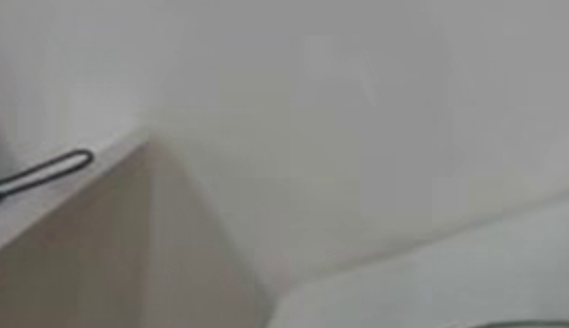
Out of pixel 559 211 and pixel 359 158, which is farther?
pixel 359 158

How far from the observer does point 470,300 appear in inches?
21.61

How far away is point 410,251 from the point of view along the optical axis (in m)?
0.689

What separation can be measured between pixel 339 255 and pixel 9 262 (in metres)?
0.357

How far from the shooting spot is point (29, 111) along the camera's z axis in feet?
2.459

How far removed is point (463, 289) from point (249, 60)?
0.931 ft

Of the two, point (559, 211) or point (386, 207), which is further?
point (386, 207)

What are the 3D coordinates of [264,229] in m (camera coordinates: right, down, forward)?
(-0.018, 0.066, 0.731)

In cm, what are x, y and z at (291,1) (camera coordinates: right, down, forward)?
(0.8, -14.1, 65.8)

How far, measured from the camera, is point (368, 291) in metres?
0.644

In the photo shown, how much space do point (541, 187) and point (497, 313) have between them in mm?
184

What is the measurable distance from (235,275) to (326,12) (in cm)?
28.1

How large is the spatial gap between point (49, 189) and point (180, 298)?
25.3 cm

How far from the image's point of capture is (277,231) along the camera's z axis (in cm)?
72.9

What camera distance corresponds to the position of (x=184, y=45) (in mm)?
693

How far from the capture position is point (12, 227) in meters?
0.502

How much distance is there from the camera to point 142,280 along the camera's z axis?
2.561 ft

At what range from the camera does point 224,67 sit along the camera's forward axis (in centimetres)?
69.1

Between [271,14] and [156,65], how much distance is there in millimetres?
121

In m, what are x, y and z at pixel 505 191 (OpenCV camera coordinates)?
(0.206, 0.025, 0.661)
